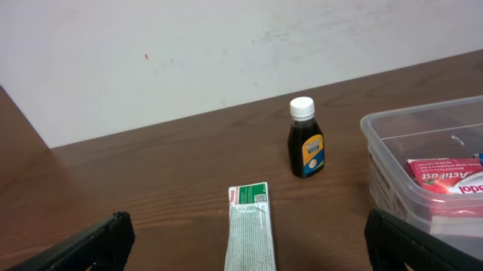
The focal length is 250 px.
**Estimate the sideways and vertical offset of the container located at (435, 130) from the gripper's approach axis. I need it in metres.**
right by 0.216 and down by 0.042

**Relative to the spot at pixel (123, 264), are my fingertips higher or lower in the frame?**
higher

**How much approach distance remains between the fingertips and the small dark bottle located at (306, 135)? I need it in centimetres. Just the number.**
21.3

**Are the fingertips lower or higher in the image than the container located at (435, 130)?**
lower

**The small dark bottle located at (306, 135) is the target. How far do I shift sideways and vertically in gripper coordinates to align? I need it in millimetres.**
right by 81 and down by 66

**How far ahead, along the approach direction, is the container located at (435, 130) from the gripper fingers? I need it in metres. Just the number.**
0.177

